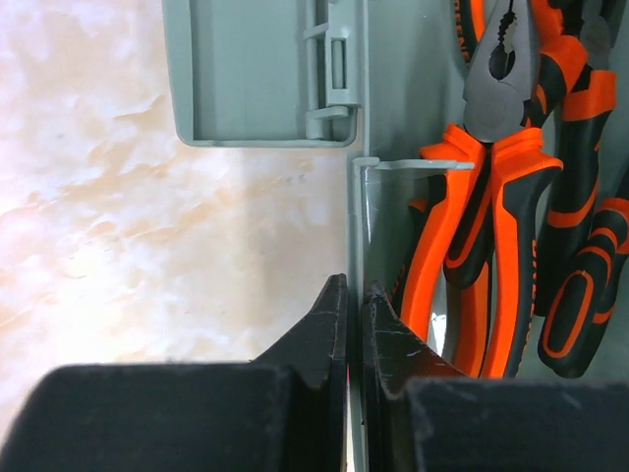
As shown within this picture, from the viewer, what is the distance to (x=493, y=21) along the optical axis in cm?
17.3

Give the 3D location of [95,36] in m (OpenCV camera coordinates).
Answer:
(-0.109, -0.100, 0.223)

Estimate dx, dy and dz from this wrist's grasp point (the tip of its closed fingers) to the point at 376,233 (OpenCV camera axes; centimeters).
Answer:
(1.5, -2.0, 4.7)

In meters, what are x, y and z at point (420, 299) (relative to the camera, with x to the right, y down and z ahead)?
(0.046, 0.027, 0.179)

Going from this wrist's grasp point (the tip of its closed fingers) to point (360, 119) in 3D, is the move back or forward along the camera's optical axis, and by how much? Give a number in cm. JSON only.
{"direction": "back", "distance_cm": 2.0}

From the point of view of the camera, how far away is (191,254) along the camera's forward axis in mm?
234

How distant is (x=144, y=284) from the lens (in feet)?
0.77

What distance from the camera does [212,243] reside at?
23.4 centimetres

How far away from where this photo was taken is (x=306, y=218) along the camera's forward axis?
0.23 meters

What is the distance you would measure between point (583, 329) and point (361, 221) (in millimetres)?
134

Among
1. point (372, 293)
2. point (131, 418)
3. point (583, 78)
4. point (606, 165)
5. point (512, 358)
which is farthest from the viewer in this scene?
point (606, 165)

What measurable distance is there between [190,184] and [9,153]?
8.8cm

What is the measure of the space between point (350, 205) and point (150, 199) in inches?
5.36

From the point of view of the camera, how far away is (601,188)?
221 mm

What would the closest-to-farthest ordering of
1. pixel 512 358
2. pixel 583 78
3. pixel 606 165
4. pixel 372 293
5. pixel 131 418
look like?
pixel 131 418
pixel 372 293
pixel 512 358
pixel 583 78
pixel 606 165

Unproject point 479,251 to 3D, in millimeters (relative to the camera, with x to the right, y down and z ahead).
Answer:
(73, 7, 181)

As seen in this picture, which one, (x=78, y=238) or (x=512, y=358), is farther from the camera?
(x=78, y=238)

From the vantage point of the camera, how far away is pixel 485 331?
0.595ft

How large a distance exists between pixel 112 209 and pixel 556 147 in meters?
0.23

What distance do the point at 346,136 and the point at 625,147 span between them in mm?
185

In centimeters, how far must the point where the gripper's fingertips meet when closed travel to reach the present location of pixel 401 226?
6.5

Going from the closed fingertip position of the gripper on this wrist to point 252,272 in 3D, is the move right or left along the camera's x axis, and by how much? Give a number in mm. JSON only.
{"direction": "left", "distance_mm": 48}

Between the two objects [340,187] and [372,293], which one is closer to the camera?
[372,293]

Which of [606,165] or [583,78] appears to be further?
[606,165]

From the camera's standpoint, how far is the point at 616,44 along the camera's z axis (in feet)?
0.71

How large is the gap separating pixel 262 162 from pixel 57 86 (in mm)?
107

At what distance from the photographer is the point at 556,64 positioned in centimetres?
17.1
